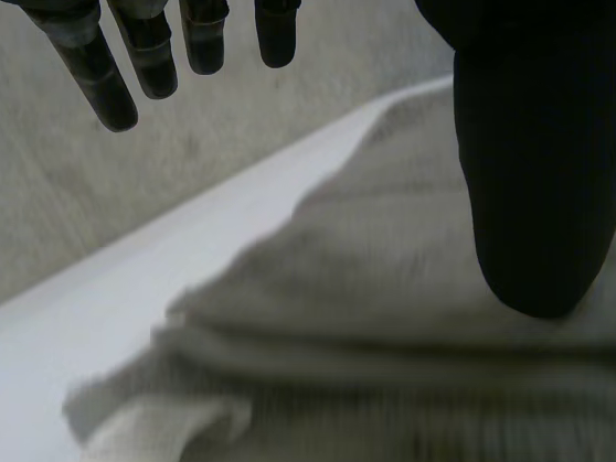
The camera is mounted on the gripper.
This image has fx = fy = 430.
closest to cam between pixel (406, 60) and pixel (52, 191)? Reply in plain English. Of pixel (406, 60) and pixel (52, 191), the shallower in depth is pixel (52, 191).
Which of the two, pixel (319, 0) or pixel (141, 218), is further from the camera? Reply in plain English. Checking pixel (319, 0) against pixel (141, 218), the farther from the camera turns out to be pixel (319, 0).
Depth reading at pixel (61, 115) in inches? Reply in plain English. Pixel (61, 115) has a depth from the camera of 21.7 inches.
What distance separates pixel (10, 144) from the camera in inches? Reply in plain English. The estimated depth of pixel (10, 144) from the camera is 20.4 inches.
